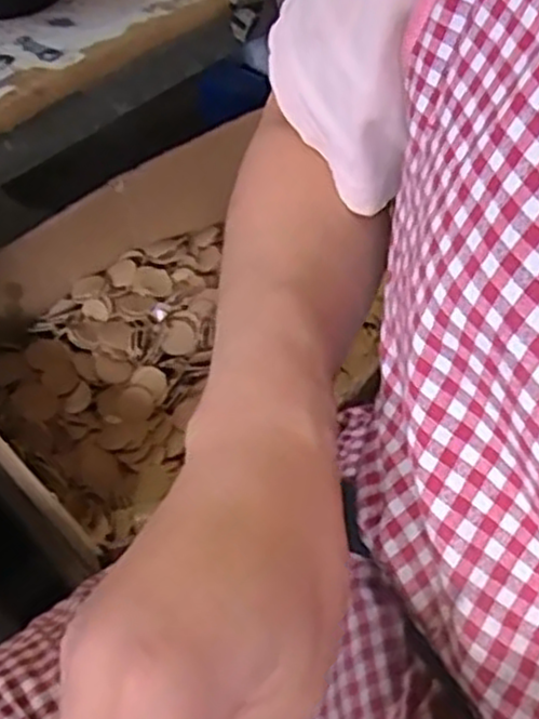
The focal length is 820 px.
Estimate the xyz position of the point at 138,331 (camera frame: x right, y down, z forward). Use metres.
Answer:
(-0.116, -0.025, 0.722)

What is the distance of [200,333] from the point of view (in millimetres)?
739

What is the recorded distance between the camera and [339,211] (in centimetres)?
36.7

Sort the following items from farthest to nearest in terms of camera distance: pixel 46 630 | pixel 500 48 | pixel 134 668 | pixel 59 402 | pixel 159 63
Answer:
pixel 59 402 > pixel 159 63 > pixel 46 630 > pixel 500 48 > pixel 134 668

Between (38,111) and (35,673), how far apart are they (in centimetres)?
35.9

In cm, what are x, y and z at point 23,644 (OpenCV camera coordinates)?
(-11.2, 12.9, 37.8)

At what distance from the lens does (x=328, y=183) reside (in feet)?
1.211

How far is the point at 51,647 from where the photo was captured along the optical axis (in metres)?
0.370

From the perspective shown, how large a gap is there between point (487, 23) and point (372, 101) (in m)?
0.085

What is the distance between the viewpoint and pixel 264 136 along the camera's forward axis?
0.395 metres

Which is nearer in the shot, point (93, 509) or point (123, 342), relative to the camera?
point (93, 509)

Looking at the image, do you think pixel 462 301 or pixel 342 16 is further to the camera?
pixel 342 16

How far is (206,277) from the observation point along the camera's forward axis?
2.557 ft

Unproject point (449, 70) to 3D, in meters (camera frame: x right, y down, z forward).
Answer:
(0.055, -0.089, 0.248)

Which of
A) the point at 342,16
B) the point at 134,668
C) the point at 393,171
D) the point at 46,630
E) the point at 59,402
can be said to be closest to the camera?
the point at 134,668

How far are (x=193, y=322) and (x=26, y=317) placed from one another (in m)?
0.149

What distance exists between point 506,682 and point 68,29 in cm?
55.4

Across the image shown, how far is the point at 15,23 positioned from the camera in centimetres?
61.2

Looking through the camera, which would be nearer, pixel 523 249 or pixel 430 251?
pixel 523 249

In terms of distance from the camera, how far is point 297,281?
32.3 centimetres

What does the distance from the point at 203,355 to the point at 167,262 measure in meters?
0.116

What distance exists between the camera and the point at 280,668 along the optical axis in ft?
0.712

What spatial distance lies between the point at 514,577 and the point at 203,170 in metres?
0.635
